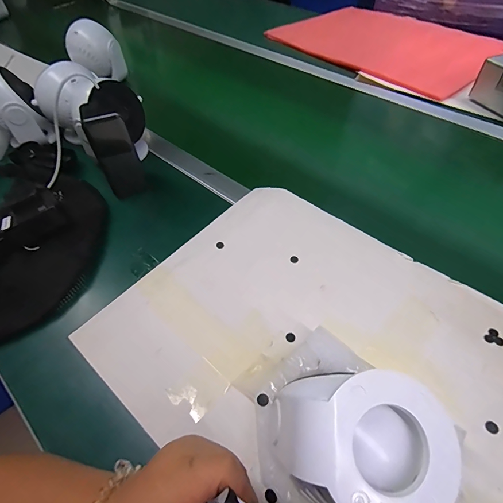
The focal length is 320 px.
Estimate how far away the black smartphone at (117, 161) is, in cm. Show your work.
Edge pixels: (98, 116), (133, 194)
Real size parallel to the image plane ≈ 12.3 cm
Size in pixels = sqrt((133 - 98)^2 + (194 - 116)^2) = 85 px
Depth = focal length * real size / size in pixels = 320 * 12.3 / 85 = 46.3 cm
